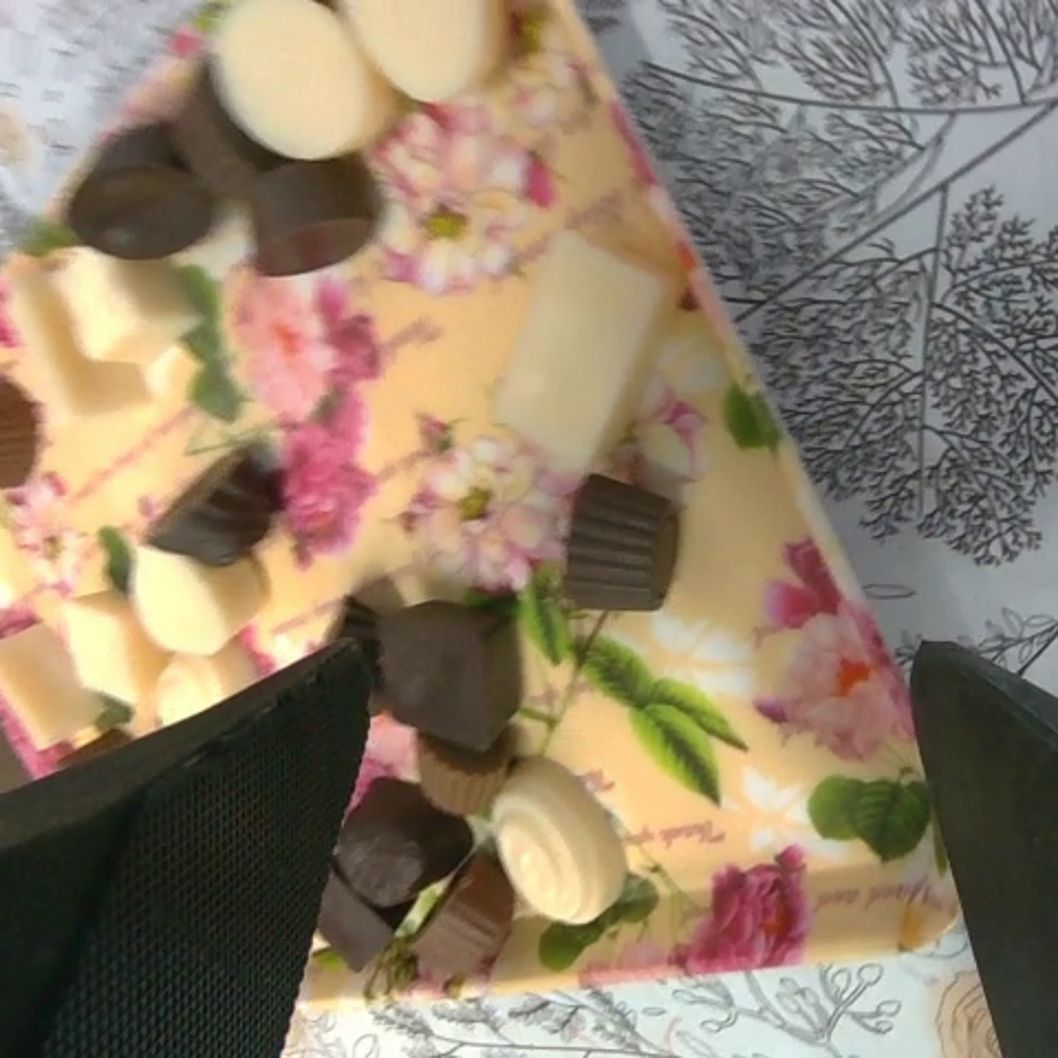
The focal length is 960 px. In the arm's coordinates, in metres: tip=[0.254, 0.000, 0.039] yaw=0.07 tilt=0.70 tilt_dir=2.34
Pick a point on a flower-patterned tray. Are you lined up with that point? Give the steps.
Flower-patterned tray: pixel (719, 706)
Spot straight below the gripper: (731, 582)
Error right in the image: about -0.002 m
Error up in the image: about -0.027 m
Image right, in the arm's axes = (cos(yaw), sin(yaw)) = (cos(0.07), sin(0.07)) = (0.998, 0.070)
Image up, in the arm's axes = (-sin(yaw), cos(yaw)) = (-0.070, 0.998)
Move = error right * image right + error up * image up = -0.002 * (0.998, 0.070) + (-0.027) * (-0.070, 0.998) = (0.000, -0.027) m
New position = tip + move = (0.254, 0.000) + (0.000, -0.027) = (0.254, -0.027) m
Distance to move = sqrt(0.000^2 + (-0.027)^2) = 0.027 m
Lined up (within 0.02 m)? 0.027 >= 0.02, so no
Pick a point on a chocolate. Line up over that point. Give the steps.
Chocolate: pixel (622, 530)
Spot straight below the gripper: (731, 582)
Error right in the image: about -0.016 m
Error up in the image: about 0.011 m
Image right, in the arm's axes = (cos(yaw), sin(yaw)) = (cos(0.07), sin(0.07)) = (0.998, 0.070)
Image up, in the arm's axes = (-sin(yaw), cos(yaw)) = (-0.070, 0.998)
Move = error right * image right + error up * image up = -0.016 * (0.998, 0.070) + 0.011 * (-0.070, 0.998) = (-0.017, 0.010) m
New position = tip + move = (0.254, 0.000) + (-0.017, 0.010) = (0.237, 0.010) m
Distance to move = sqrt((-0.017)^2 + 0.010^2) = 0.01972 m
Lined up to begin with (within 0.02 m)? 0.01972 < 0.02, so yes
